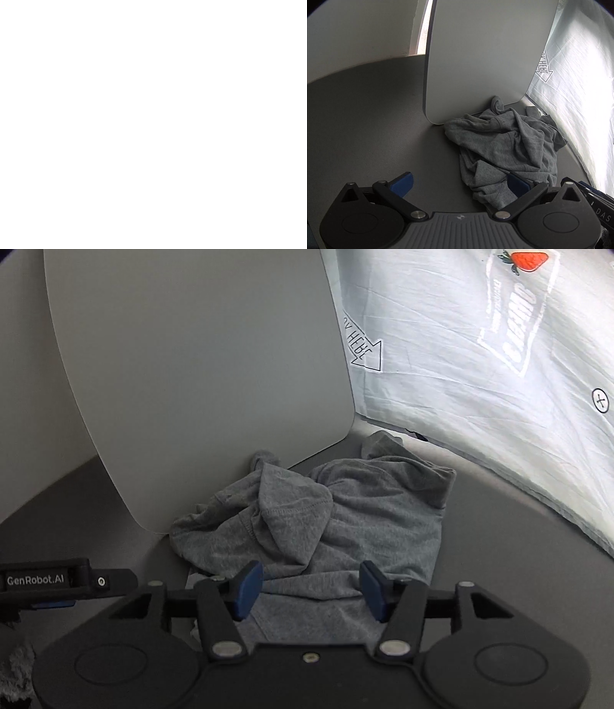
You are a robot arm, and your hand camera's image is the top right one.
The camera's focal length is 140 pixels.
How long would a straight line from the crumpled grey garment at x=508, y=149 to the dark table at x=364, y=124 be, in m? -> The estimated distance from the dark table at x=364, y=124 to the crumpled grey garment at x=508, y=149 is 0.303 m.
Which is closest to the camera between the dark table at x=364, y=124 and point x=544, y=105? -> In the depth comparison of the dark table at x=364, y=124 and point x=544, y=105, the closer one is the dark table at x=364, y=124.
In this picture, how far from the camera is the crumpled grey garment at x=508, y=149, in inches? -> The crumpled grey garment at x=508, y=149 appears at a camera distance of 10.5 in.
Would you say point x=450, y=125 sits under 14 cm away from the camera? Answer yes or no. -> No
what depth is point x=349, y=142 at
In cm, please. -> From the lens, point x=349, y=142 is about 22.7 cm away.
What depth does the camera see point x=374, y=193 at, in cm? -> From where the picture was taken, point x=374, y=193 is about 8.1 cm away.
